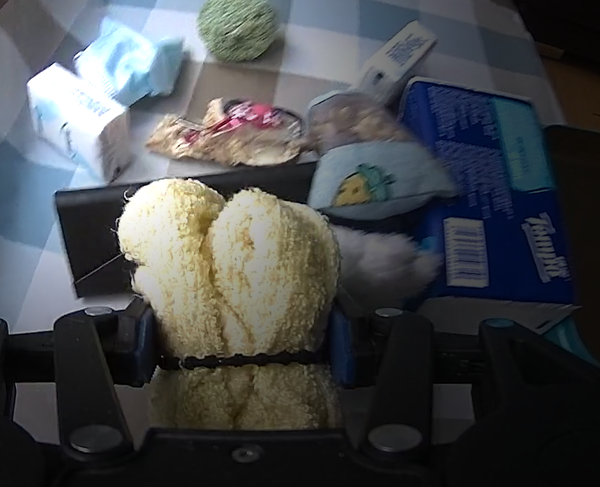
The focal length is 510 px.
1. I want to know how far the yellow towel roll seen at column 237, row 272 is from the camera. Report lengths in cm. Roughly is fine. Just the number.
12
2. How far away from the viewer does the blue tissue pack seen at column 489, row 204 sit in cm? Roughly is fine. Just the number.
28
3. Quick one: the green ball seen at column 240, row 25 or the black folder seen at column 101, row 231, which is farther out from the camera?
green ball
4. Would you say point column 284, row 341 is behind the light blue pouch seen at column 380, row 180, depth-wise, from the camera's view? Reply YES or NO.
NO
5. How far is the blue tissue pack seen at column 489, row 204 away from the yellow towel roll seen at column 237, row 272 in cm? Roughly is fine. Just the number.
20
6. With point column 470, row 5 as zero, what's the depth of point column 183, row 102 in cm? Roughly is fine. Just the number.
-11
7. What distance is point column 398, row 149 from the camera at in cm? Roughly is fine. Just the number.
26
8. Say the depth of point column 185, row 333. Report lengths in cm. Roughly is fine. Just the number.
11
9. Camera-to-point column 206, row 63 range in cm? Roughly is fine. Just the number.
38
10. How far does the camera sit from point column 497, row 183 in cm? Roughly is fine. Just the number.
28
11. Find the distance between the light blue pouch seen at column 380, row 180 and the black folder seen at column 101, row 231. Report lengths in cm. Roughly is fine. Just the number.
15
